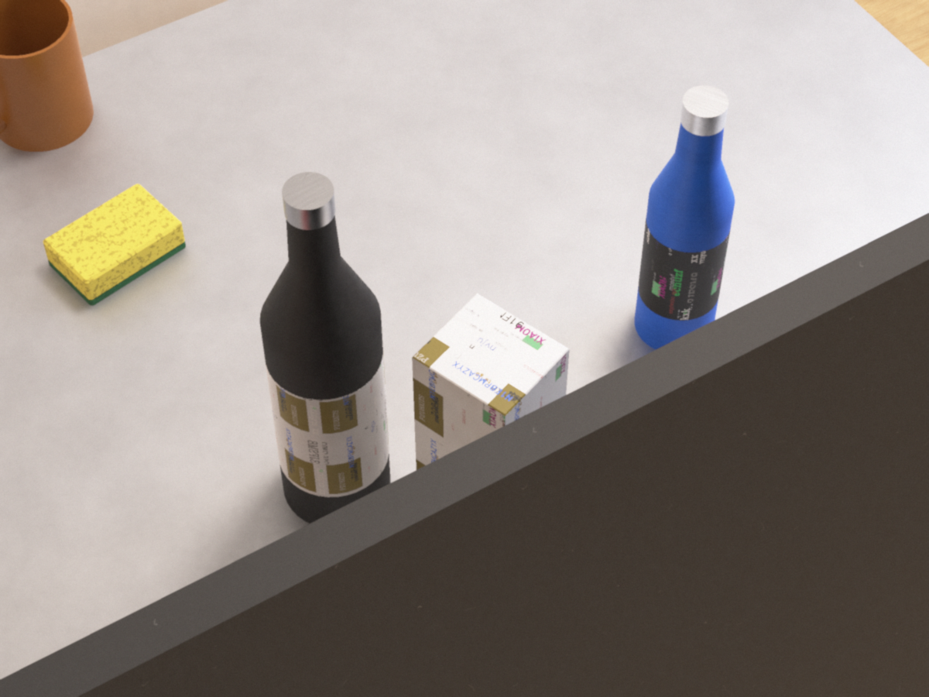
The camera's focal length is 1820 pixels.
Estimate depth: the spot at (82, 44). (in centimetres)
181
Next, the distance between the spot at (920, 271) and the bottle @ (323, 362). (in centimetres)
46
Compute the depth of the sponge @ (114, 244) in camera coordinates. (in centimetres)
138
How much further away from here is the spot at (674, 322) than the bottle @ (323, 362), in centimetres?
21
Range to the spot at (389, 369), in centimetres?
135
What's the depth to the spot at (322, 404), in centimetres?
115
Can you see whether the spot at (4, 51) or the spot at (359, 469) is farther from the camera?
spot at (4, 51)
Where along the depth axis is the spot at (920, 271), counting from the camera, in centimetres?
75
